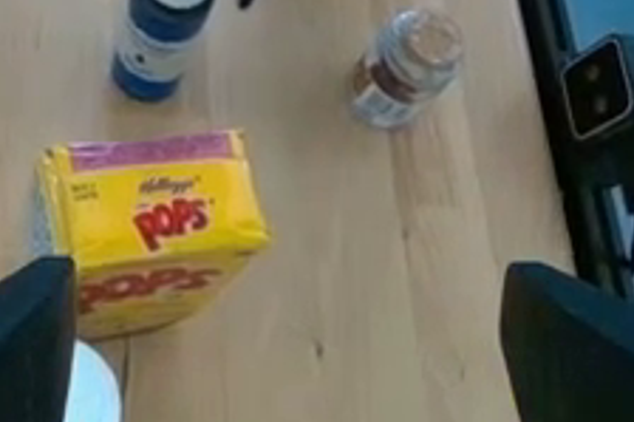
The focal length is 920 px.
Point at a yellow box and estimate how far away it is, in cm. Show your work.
Location: (145, 202)
Opposite edges: (38, 245), (264, 226)
Size in the image = √((264 - 38)² + (245 - 226)²) = 227 px
Actual size ≈ 7.1 cm
Depth = focal length × actual size / size in the image = 920 × 7.1 / 227 = 28.8 cm
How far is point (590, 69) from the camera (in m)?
0.474
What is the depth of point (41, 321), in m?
0.090
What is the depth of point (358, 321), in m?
0.422
